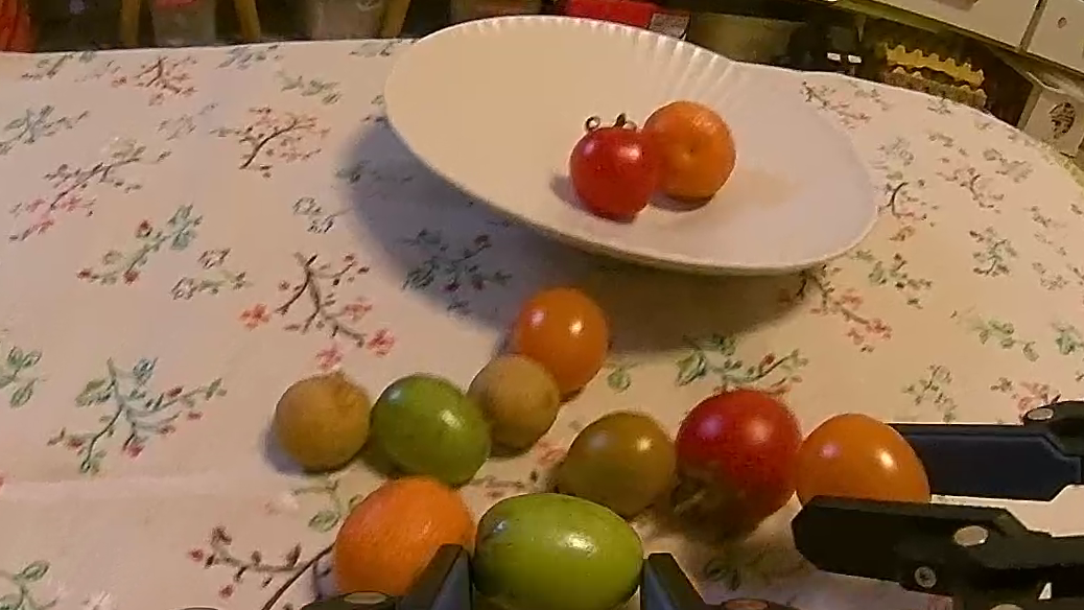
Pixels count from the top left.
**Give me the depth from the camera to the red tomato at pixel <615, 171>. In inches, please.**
About 11.6 inches from the camera.

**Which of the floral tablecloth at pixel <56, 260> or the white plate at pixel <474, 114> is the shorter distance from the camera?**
The floral tablecloth, it seems.

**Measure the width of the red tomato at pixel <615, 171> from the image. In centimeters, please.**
Around 3.7 centimeters across.

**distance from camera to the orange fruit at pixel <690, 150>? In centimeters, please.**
That's 30.9 centimeters.

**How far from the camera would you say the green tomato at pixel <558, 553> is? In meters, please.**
The depth is 0.143 meters.

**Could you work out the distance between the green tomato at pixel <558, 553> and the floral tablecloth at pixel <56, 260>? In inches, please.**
About 9.1 inches apart.

